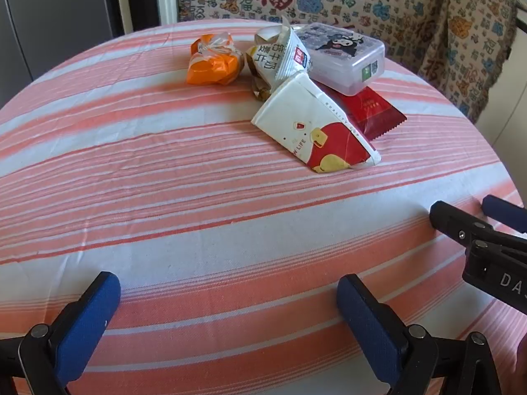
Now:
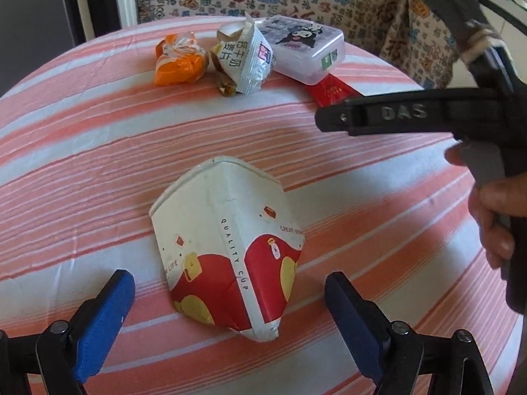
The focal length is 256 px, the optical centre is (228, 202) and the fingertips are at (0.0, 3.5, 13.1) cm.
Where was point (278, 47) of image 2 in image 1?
[318, 53]
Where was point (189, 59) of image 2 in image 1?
[223, 59]
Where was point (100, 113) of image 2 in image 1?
[128, 107]
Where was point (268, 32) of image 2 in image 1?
[307, 38]
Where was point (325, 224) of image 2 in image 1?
[349, 245]
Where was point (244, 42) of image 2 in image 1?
[280, 45]
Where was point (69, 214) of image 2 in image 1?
[84, 205]
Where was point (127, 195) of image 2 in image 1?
[146, 192]
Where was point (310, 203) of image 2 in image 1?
[337, 221]
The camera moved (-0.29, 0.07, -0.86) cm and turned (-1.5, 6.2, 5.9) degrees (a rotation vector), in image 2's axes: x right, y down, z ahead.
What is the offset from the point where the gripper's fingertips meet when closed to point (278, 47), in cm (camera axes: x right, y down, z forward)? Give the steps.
Same point in image 1: (318, 53)
Lens distortion: too large to triangulate
Estimated depth ≈ 18.2 cm
Right of the camera ≈ 4.2 cm
Down from the camera ≈ -12.9 cm
Offset = (right, down, depth) − fingertips = (4.2, -12.9, 18.2) − (0.0, 3.5, 13.1) = (4.2, -16.4, 5.1) cm
Between the fingers? no
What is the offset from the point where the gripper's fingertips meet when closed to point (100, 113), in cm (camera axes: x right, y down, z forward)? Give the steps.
Same point in image 1: (128, 107)
Lens distortion: too large to triangulate
Estimated depth ≈ 19.2 cm
Right of the camera ≈ -11.1 cm
Down from the camera ≈ -7.7 cm
Offset = (right, down, depth) − fingertips = (-11.1, -7.7, 19.2) − (0.0, 3.5, 13.1) = (-11.1, -11.2, 6.1) cm
Between the fingers? no
